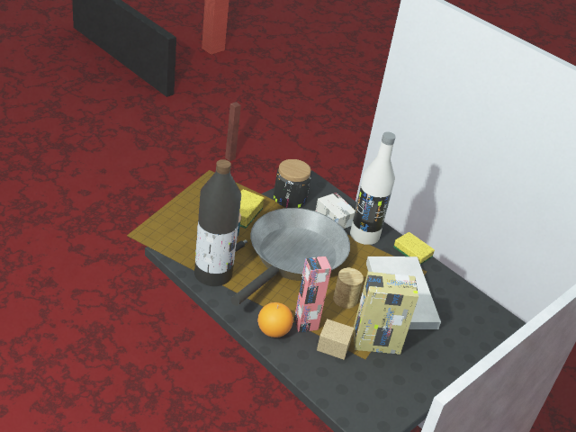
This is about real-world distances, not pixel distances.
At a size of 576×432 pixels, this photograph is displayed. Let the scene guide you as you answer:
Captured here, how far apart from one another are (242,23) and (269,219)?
3.107 meters

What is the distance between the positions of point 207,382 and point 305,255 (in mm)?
978

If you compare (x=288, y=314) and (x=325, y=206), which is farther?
(x=325, y=206)

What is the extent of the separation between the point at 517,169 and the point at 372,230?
406 mm

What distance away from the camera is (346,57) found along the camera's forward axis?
4.708 m

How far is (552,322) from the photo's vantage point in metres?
1.542

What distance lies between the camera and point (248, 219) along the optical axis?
6.565 feet

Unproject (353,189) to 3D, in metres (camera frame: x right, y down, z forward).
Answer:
(0.299, -0.122, 3.712)

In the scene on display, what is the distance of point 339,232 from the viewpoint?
1987 mm

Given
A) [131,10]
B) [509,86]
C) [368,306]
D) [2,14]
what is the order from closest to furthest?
[368,306] < [509,86] < [131,10] < [2,14]

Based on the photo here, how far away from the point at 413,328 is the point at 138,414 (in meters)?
1.177

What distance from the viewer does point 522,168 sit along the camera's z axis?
2034mm

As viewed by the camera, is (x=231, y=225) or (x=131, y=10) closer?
(x=231, y=225)

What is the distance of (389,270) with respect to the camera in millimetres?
1918

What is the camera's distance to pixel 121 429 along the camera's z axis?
2563 mm

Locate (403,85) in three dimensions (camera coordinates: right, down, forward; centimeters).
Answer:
(31.7, -35.9, 221.9)

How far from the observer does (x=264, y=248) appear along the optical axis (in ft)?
6.407
